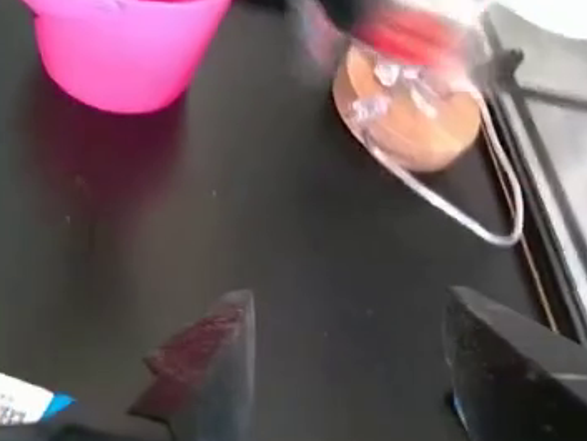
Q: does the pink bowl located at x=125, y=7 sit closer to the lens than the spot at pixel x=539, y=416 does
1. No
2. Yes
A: 1
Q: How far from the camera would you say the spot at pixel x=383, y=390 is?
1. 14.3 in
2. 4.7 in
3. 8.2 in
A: 1
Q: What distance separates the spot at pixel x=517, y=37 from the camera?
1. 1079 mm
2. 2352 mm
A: 2
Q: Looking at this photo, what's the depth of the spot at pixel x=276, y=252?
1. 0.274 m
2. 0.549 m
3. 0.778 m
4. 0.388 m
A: 4
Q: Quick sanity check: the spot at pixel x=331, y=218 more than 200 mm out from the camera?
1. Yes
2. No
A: 1
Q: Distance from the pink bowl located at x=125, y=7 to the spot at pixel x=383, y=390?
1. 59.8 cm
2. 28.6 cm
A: 2
